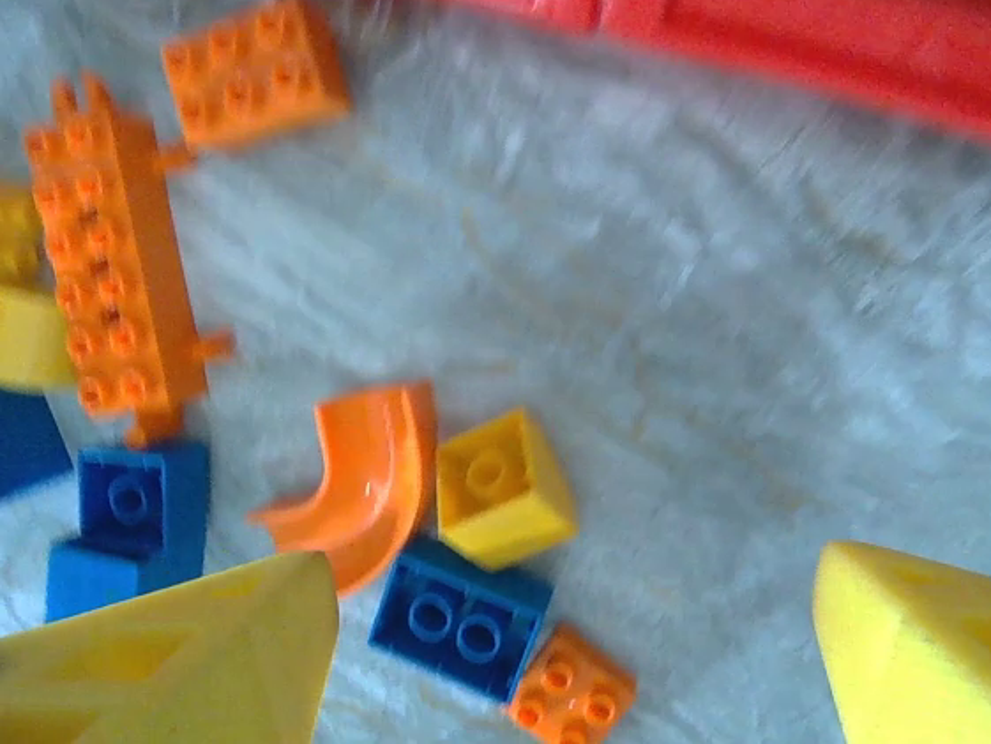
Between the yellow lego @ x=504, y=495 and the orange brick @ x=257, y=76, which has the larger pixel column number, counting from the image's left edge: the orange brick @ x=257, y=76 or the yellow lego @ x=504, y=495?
The yellow lego
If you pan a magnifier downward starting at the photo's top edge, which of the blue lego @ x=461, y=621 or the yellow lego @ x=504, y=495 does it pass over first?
The yellow lego
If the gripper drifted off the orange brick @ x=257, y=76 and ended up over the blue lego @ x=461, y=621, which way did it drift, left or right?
Right
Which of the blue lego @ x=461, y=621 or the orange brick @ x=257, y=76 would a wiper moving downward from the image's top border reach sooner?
The orange brick
